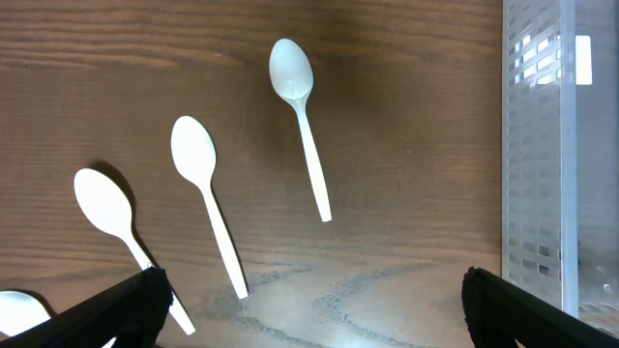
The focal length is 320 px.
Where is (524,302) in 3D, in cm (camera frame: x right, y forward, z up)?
(4.8, 7.0, -2.9)

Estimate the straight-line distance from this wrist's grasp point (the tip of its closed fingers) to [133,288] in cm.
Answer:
4.7

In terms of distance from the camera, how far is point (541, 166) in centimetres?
21.8

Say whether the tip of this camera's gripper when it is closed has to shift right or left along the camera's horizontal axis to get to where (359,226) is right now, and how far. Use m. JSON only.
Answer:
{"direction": "right", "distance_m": 0.042}

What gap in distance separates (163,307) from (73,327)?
0.035m

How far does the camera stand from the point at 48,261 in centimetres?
27.7

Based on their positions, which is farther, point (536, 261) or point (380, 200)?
point (380, 200)

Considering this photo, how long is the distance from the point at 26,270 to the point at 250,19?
0.301 meters

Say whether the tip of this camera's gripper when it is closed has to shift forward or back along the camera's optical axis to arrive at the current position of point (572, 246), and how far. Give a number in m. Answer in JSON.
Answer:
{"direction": "forward", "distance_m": 0.097}

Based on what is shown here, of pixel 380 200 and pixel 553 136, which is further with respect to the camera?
pixel 380 200

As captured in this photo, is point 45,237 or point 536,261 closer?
point 536,261

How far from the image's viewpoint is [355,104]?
0.281m

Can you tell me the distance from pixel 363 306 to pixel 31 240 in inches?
11.84

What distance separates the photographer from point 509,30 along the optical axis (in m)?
0.274

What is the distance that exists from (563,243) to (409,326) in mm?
138

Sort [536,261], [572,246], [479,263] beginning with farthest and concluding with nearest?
1. [479,263]
2. [536,261]
3. [572,246]

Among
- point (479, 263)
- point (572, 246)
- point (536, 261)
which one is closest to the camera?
point (572, 246)

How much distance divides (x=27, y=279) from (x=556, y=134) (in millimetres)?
434

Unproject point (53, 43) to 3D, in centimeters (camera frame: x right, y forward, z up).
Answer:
(-24.0, 28.8, 12.3)

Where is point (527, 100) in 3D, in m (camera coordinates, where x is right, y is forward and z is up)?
(0.166, 0.239, 0.058)

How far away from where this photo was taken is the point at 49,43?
28.8 centimetres

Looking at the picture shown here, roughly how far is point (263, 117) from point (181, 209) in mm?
110

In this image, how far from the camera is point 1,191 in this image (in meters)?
0.281

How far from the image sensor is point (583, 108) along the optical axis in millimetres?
276

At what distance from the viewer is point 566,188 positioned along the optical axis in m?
0.193

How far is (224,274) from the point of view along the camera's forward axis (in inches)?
10.82

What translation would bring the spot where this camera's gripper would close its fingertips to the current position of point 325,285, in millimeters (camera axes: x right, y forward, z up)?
(13, 178, -63)
